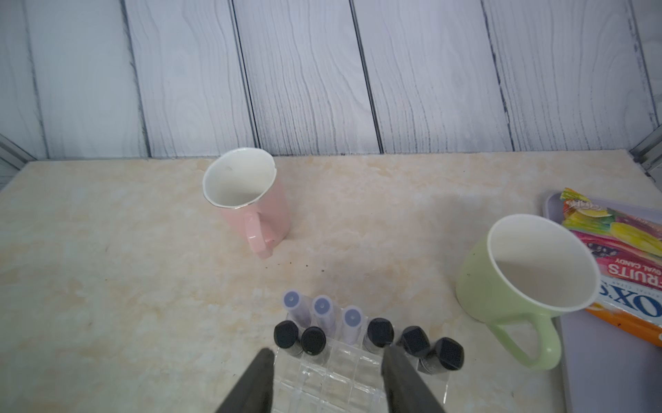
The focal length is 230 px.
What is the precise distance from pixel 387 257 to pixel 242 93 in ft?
1.045

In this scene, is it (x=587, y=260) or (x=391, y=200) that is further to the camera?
(x=391, y=200)

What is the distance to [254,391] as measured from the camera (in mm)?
67

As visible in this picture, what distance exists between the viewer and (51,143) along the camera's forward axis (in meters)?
0.440

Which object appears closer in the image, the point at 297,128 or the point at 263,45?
the point at 263,45

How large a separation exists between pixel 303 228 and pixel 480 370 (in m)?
0.254

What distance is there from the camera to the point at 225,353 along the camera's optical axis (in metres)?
0.261

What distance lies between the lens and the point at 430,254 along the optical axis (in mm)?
305

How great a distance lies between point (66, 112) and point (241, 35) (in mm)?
344

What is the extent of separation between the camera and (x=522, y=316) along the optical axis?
19.3 cm

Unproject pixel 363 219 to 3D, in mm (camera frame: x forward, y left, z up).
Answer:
(339, -52, 1)

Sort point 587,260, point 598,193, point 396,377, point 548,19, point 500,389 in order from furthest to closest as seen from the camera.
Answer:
point 598,193
point 548,19
point 500,389
point 587,260
point 396,377

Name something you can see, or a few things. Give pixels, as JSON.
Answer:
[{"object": "clear organizer", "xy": [333, 375]}]

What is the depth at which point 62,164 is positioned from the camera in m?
0.440

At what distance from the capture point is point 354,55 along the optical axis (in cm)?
31.8

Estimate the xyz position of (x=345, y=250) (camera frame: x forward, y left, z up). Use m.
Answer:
(0.316, -0.024, -0.038)

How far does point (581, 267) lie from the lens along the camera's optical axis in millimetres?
195

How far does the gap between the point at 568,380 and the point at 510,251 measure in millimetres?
124
